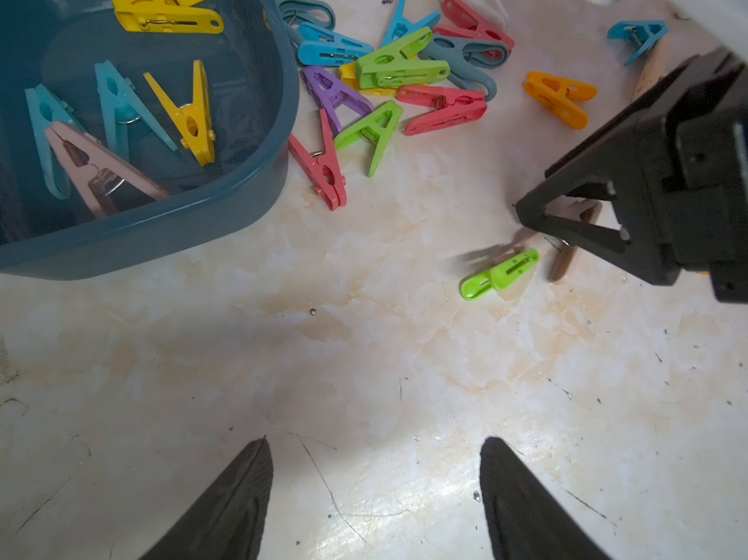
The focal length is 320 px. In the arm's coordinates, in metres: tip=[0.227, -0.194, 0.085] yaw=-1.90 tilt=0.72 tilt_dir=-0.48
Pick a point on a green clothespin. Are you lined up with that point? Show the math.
Green clothespin: at (375, 127)
Spot straight below the gripper: (349, 421)
Offset right in the picture ≈ 0.012 m
Offset up in the picture ≈ 0.154 m
Picture right, in the arm's axes = (cos(yaw), sin(yaw)) = (cos(-1.90), sin(-1.90)) = (-0.323, -0.946)
Picture up, in the arm's axes = (-sin(yaw), cos(yaw)) = (0.946, -0.323)
Move = offset right × picture right + offset up × picture up = 0.012 × (-0.323, -0.946) + 0.154 × (0.946, -0.323) = (0.142, -0.061) m
Goal = tip + move = (0.227, -0.194) + (0.142, -0.061) = (0.369, -0.255) m
Distance to move = √(0.142² + (-0.061)²) = 0.155 m
Lined up (within 0.02 m)? 0.155 ≥ 0.02, so no
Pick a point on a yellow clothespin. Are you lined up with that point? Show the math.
Yellow clothespin: at (191, 119)
Spot straight below the gripper: (349, 421)
Offset right in the picture ≈ -0.088 m
Offset up in the picture ≈ 0.145 m
Picture right, in the arm's axes = (cos(yaw), sin(yaw)) = (cos(-1.90), sin(-1.90)) = (-0.323, -0.946)
Picture up, in the arm's axes = (-sin(yaw), cos(yaw)) = (0.946, -0.323)
Move = offset right × picture right + offset up × picture up = -0.088 × (-0.323, -0.946) + 0.145 × (0.946, -0.323) = (0.166, 0.036) m
Goal = tip + move = (0.227, -0.194) + (0.166, 0.036) = (0.393, -0.158) m
Distance to move = √(0.166² + 0.036²) = 0.170 m
Lined up (within 0.02 m)? 0.170 ≥ 0.02, so no
